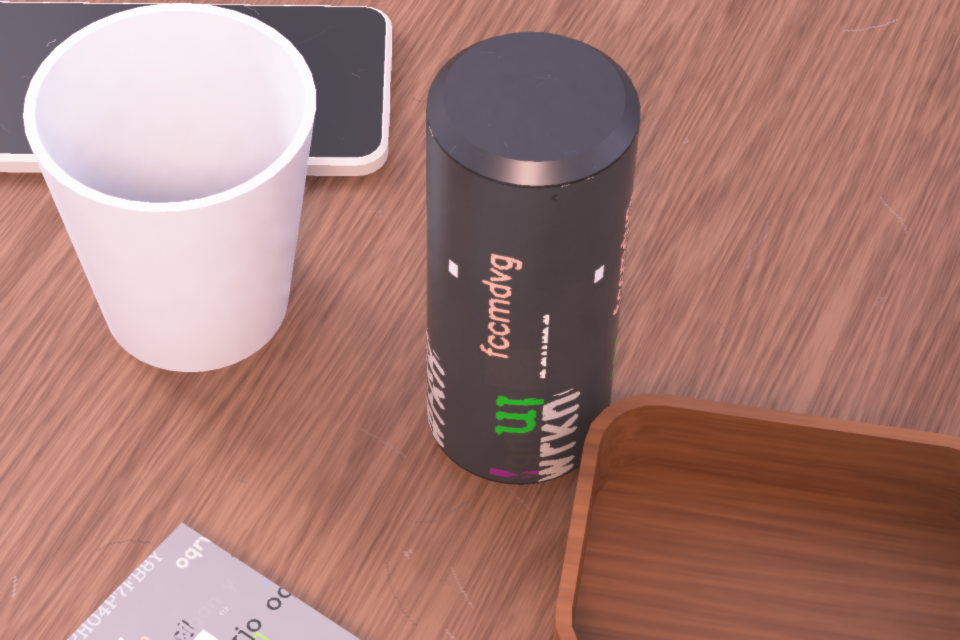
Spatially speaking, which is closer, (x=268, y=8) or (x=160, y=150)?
(x=160, y=150)

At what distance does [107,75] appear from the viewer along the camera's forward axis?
2.063 feet

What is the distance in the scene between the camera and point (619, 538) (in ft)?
2.003

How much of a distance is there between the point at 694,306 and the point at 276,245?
0.443 feet

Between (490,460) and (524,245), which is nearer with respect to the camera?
(524,245)

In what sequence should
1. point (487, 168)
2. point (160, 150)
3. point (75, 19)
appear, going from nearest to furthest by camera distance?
point (487, 168) → point (160, 150) → point (75, 19)

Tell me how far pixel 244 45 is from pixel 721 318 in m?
0.166

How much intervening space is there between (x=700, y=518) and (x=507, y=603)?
0.200ft

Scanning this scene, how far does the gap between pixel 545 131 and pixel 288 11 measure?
230 mm

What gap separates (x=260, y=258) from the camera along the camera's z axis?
0.612 meters

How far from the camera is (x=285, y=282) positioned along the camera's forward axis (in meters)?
0.642

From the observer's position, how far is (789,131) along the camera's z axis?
0.715 meters

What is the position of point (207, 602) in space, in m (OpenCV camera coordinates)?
(-0.073, 0.076, 0.587)

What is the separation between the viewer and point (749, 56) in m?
0.737

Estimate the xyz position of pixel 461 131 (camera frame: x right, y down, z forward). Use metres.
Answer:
(-0.004, -0.046, 0.527)

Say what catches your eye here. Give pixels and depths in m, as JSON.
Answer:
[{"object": "cup", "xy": [175, 142], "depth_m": 0.655}]

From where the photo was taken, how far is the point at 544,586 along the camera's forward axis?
604mm

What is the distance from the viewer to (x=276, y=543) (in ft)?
2.005
